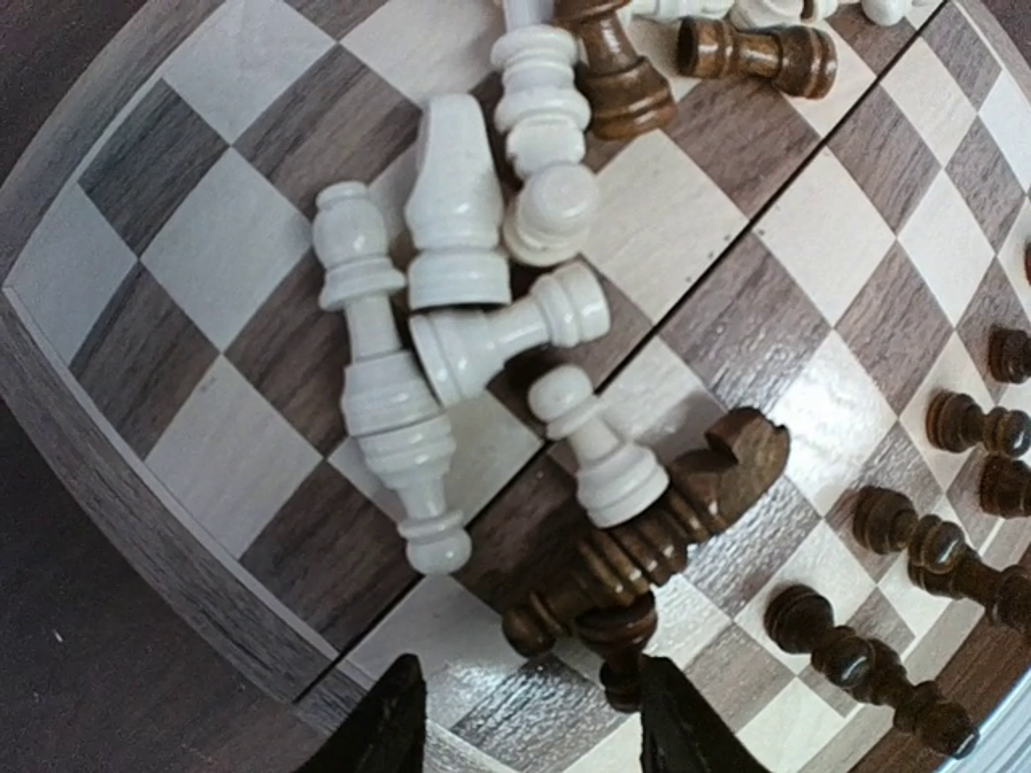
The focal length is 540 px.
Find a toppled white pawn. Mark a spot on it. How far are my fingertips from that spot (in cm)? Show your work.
Where the fingertips would meet: at (536, 683), depth ~ 9.3 cm
Toppled white pawn: at (395, 419), depth ~ 8.3 cm
Ahead = object depth - fingertip depth = 8.3 - 9.3 = -1.0 cm
Right of the fingertips ~ -2.2 cm
Down from the fingertips ~ -5.0 cm
Distance = sqrt(ahead**2 + right**2 + down**2) = sqrt((-1.0)**2 + (-2.2)**2 + (-5.0)**2) = 5.6 cm
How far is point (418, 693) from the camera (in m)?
0.09
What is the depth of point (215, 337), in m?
0.09
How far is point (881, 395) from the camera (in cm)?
10.8
